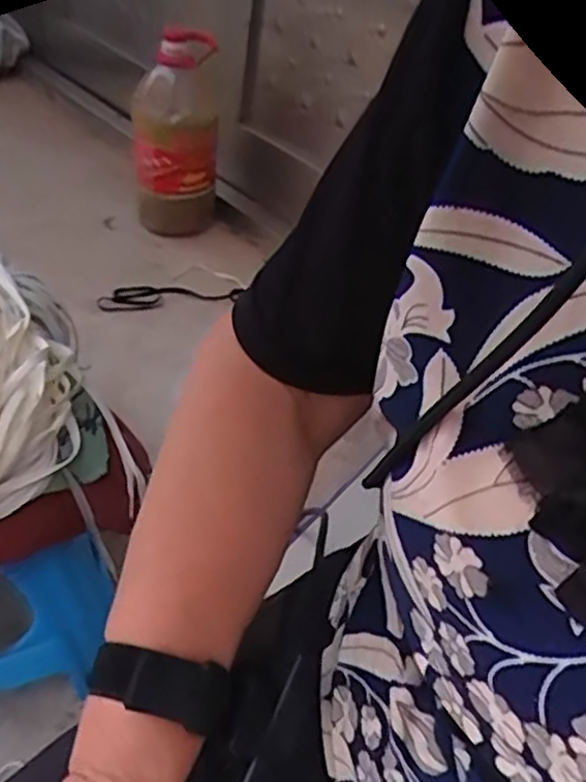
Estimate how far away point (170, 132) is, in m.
1.246
